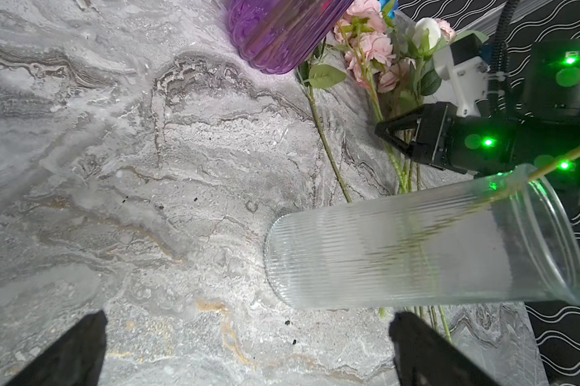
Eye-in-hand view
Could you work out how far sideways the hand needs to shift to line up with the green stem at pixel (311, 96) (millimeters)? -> 84 right
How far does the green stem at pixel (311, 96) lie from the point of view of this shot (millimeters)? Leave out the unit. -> 397
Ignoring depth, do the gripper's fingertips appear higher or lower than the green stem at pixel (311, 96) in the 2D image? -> lower
